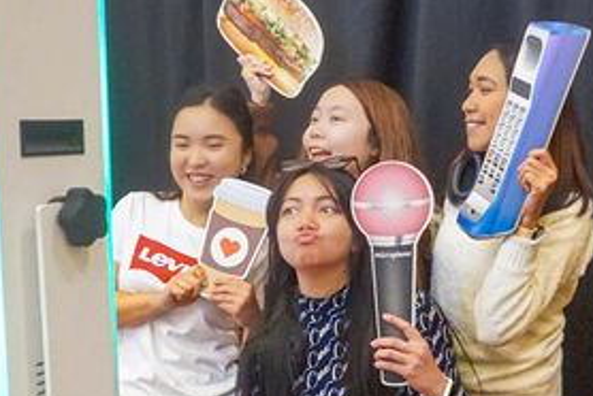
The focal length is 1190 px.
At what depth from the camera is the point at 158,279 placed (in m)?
2.32

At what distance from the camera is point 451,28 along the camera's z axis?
8.60ft

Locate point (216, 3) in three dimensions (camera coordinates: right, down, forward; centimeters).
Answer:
(-19, -47, 292)

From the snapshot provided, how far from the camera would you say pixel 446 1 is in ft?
8.59

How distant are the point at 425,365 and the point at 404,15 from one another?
1.07 m

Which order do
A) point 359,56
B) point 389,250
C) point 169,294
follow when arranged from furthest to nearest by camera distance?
point 359,56 > point 169,294 > point 389,250

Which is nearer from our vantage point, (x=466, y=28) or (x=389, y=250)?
(x=389, y=250)

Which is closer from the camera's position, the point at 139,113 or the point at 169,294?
the point at 169,294

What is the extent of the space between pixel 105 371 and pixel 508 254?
1103 mm

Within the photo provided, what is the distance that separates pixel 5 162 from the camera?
34.7 inches

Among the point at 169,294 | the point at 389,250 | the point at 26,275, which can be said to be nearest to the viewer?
the point at 26,275

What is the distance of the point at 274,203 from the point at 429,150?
2.23ft

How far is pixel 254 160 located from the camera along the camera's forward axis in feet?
8.16

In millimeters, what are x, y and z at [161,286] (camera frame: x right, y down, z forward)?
(-265, 173, 2315)

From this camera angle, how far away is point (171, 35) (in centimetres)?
299

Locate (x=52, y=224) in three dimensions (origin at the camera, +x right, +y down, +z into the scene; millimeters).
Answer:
(-190, 21, 923)

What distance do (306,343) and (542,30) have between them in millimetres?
633

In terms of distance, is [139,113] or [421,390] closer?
[421,390]

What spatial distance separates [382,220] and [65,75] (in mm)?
958

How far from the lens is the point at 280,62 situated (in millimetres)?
2441

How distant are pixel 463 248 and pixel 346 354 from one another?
285 millimetres

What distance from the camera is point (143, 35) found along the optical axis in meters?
3.04

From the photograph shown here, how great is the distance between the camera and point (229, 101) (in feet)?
7.93
